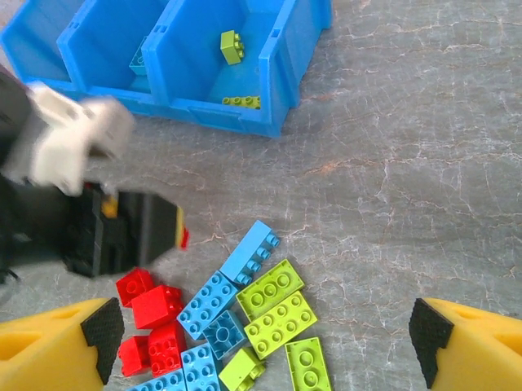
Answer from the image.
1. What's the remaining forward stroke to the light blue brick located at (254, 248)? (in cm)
Approx. 19.2cm.
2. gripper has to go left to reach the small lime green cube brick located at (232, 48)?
Yep.
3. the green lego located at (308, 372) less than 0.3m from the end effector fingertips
Yep.
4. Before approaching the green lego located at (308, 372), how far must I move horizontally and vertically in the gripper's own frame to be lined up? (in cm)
Move 3.9cm right and 19.3cm down.
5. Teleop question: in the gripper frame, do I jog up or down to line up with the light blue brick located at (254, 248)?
Move the gripper down.
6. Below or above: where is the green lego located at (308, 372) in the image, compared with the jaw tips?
The green lego located at (308, 372) appears below the jaw tips in the image.
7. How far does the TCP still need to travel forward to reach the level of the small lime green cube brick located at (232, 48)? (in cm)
About 41.3cm, forward only.
